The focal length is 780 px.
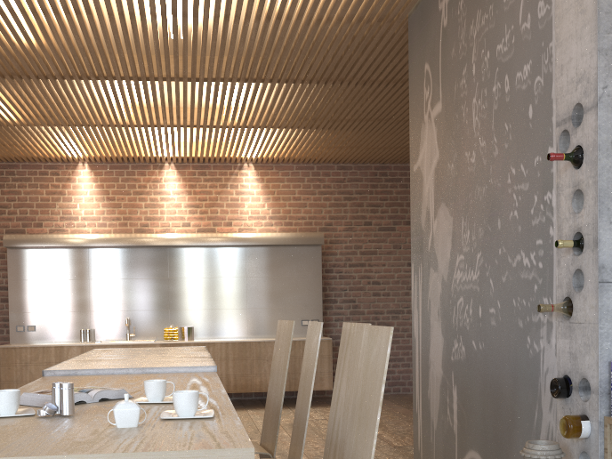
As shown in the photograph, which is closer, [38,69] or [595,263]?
[595,263]

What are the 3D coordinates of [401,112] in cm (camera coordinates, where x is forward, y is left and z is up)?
(837, -99, 119)

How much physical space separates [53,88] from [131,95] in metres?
0.70

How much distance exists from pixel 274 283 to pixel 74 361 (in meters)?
5.36

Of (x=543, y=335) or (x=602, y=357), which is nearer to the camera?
(x=602, y=357)

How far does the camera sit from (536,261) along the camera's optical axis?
3.62 m

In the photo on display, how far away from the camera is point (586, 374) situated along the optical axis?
3134 mm

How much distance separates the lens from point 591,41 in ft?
10.6

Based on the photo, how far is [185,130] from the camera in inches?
351

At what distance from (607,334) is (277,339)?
1702 mm

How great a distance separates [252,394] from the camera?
418 inches

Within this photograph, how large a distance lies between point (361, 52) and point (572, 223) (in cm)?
360

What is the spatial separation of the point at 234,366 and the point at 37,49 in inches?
185

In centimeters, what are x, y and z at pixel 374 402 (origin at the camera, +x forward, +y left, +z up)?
(234, -21, -53)

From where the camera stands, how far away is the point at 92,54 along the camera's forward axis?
6.29 m

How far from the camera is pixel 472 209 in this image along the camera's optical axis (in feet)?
14.5

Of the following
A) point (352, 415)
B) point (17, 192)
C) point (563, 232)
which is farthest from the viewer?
point (17, 192)

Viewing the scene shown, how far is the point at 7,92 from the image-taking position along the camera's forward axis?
735 centimetres

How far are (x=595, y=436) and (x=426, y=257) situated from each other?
7.58 feet

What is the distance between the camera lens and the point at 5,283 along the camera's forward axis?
10265mm

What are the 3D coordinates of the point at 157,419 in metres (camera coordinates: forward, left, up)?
(2.56, 0.50, -0.64)

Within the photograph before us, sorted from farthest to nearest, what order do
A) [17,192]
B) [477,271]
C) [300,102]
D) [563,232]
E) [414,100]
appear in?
[17,192] > [300,102] > [414,100] > [477,271] > [563,232]
